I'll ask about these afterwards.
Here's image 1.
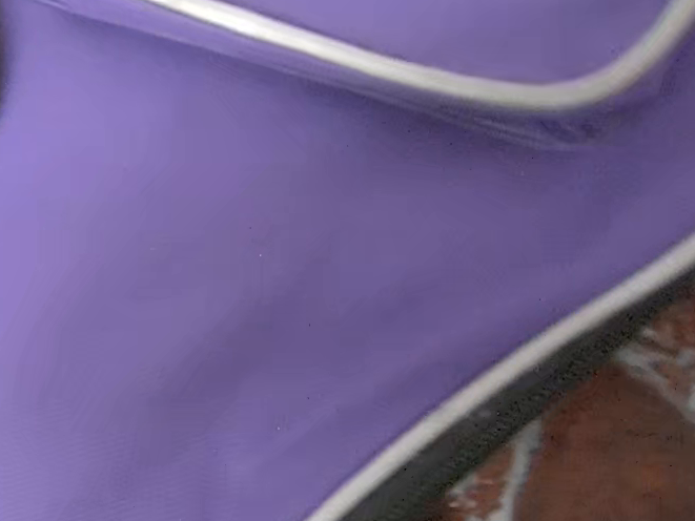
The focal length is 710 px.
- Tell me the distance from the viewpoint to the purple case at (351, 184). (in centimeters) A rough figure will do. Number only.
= 16
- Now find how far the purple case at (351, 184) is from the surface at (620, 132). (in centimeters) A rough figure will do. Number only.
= 5
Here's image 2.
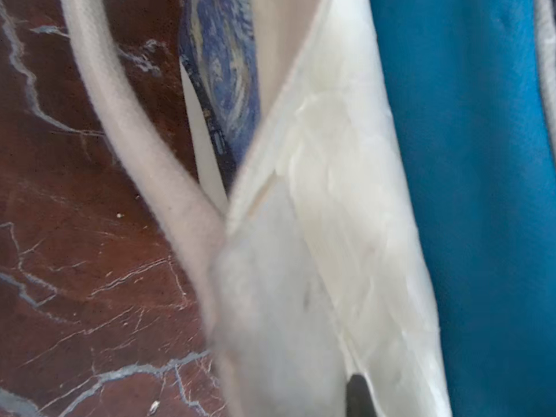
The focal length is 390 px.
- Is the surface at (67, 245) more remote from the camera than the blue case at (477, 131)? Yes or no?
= yes
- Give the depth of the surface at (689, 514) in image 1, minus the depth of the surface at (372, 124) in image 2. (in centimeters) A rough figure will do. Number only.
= 8
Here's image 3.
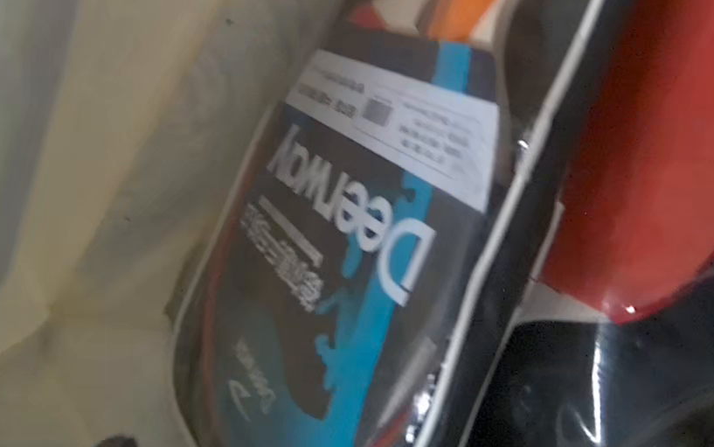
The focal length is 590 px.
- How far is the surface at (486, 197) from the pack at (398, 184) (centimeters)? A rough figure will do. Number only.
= 4
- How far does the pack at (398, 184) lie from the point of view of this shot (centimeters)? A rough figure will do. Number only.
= 18
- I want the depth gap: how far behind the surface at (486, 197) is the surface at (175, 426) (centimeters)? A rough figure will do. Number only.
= 12
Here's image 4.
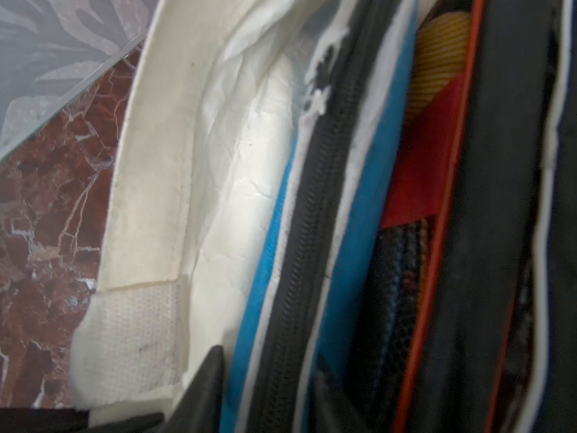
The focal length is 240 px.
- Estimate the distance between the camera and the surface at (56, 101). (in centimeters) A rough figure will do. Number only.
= 34
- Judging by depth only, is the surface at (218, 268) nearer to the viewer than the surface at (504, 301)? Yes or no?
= no
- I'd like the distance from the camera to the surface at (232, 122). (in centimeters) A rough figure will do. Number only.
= 10
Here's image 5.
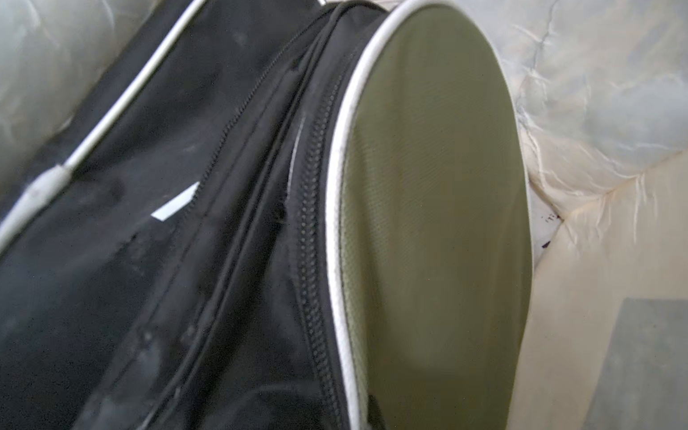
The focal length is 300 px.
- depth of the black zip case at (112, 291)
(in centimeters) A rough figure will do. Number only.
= 8
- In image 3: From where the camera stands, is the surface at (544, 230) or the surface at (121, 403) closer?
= surface at (544, 230)
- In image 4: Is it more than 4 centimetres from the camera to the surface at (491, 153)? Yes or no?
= yes
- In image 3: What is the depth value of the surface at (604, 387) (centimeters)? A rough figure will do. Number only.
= 16
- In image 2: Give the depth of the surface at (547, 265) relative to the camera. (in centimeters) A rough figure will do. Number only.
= 7
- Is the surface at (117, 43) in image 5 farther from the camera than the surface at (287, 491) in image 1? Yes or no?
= no
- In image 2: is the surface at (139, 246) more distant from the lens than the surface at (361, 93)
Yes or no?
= yes
